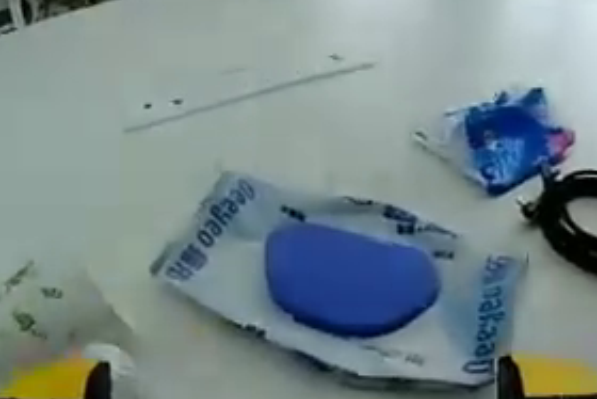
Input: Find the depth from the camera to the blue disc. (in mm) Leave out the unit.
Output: 255
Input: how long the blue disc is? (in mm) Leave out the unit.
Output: 101
